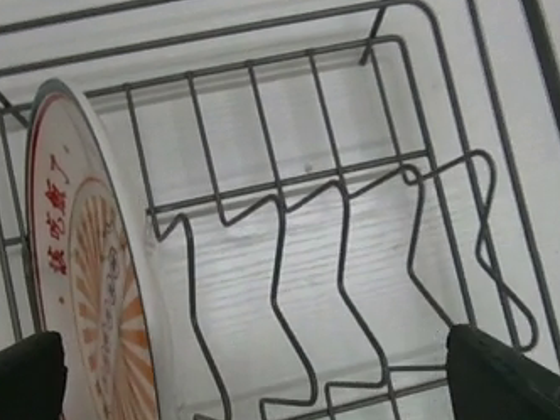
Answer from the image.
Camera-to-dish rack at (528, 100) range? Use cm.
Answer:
Approximately 36.1cm
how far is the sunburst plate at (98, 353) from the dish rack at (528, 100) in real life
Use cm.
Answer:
Approximately 25.6cm
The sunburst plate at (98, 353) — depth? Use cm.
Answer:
Approximately 25.2cm
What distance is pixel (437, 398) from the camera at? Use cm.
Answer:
Approximately 32.7cm
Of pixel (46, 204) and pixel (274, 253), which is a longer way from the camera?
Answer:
Pixel (274, 253)
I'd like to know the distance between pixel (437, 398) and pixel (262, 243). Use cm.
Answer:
Approximately 11.7cm
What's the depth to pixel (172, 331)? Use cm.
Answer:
Approximately 32.2cm
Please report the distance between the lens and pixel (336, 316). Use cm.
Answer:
Approximately 33.0cm
